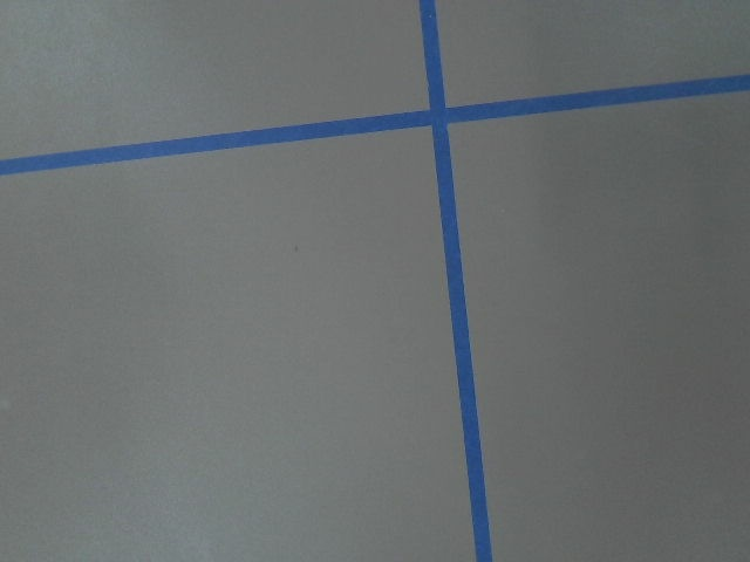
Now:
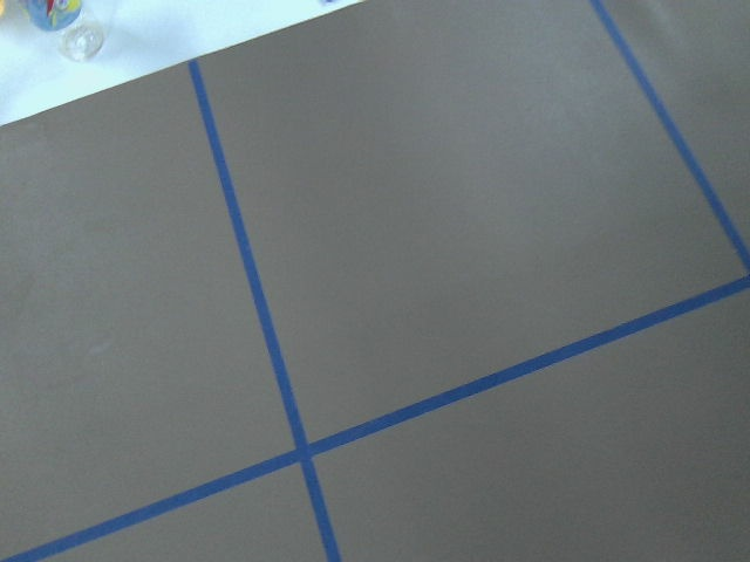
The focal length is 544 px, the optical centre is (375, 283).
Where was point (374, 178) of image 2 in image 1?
out of view
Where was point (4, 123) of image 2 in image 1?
out of view
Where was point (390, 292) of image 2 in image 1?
out of view
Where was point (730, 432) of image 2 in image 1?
out of view
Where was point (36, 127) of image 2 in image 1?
out of view
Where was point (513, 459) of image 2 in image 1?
[687, 191]
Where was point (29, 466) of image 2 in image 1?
[96, 61]
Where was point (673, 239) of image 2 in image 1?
out of view
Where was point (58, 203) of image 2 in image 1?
out of view
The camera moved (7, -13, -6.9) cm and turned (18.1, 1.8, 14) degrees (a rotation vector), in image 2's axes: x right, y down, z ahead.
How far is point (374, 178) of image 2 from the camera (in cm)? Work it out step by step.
Match in image 1: out of view, so can't triangulate
Depth ≈ 49.7 cm
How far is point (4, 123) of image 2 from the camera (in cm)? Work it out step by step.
Match in image 1: out of view, so can't triangulate
Depth ≈ 53.0 cm
